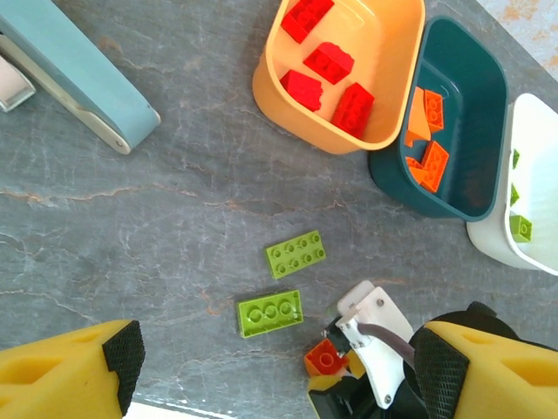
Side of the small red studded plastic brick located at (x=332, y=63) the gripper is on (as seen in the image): left
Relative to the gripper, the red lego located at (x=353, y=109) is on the right.
